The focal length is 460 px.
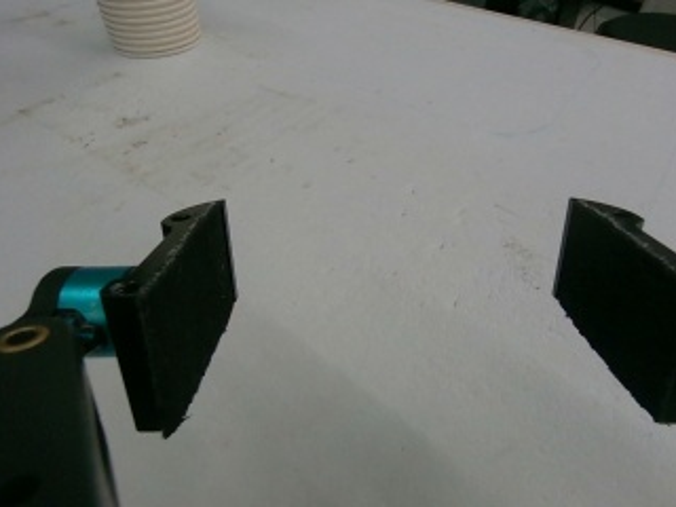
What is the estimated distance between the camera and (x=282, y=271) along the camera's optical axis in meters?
0.201

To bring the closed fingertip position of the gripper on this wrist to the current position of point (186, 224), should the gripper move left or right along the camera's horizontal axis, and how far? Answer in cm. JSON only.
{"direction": "left", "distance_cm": 4.5}

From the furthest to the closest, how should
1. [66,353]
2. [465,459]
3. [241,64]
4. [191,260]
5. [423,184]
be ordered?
[241,64] > [423,184] > [465,459] > [191,260] > [66,353]

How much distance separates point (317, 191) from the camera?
240mm

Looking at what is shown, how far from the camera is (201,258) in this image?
0.098 m

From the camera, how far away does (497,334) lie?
0.174 m

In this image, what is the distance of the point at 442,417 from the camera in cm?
15.2

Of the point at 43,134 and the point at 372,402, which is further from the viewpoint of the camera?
the point at 43,134

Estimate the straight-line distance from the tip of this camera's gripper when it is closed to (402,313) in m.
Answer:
0.074

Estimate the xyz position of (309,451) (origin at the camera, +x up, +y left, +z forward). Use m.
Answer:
(-0.063, 0.009, 0.146)

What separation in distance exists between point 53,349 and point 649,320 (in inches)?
3.78

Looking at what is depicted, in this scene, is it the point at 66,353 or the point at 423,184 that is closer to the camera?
the point at 66,353

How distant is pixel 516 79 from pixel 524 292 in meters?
0.208

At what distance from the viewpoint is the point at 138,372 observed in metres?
0.075

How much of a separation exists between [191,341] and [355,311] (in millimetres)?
102

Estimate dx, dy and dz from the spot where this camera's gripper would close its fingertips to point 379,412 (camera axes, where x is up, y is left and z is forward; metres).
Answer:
(-0.047, 0.000, 0.042)

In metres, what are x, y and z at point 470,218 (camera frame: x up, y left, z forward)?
(0.017, -0.065, 0.222)

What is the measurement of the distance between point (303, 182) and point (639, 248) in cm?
18.3

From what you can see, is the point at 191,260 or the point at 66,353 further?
the point at 191,260

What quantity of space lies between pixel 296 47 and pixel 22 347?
0.362m

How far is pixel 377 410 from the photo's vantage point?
0.155 metres

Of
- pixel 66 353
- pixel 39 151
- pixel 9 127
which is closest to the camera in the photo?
pixel 66 353

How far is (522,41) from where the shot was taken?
0.380 m

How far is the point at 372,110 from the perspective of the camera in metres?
0.300

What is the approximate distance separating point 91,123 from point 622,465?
1.067ft

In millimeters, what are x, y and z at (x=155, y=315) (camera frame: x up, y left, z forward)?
(-10, 29, 76)

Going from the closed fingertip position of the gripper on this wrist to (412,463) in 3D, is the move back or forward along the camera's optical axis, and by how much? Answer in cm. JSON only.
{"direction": "forward", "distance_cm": 3.0}
